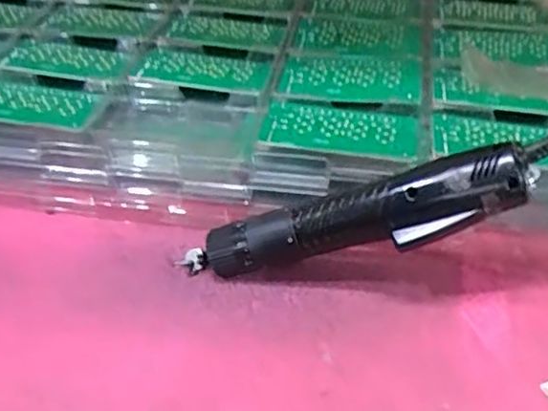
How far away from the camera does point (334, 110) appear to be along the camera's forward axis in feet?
1.532

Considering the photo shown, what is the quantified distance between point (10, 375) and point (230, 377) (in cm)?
12.9

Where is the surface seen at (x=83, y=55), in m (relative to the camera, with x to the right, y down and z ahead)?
(-0.162, -0.128, 0.548)

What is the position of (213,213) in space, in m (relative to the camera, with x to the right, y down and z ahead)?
(-0.042, 0.006, 0.451)

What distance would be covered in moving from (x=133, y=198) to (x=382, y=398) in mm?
222

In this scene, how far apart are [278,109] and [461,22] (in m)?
0.210

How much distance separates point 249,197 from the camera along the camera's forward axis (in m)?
0.431

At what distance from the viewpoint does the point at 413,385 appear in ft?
1.160

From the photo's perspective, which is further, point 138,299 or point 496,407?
point 138,299

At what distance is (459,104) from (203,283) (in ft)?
0.733

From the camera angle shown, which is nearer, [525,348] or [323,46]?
[525,348]

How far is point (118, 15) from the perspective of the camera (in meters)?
0.610

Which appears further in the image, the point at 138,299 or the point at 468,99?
the point at 468,99

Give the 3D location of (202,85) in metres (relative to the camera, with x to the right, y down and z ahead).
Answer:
(-0.056, -0.093, 0.499)

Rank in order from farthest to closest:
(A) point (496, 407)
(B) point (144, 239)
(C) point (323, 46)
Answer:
(C) point (323, 46) > (B) point (144, 239) > (A) point (496, 407)

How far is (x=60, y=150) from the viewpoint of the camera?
17.80 inches

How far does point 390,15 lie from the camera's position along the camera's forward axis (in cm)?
58.4

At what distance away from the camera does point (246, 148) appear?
0.430m

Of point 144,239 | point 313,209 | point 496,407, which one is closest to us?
point 496,407

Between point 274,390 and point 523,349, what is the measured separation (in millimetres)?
147

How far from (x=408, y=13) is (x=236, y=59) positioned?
0.549ft

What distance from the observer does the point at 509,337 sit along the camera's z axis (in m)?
0.376

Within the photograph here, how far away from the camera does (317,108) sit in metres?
0.471
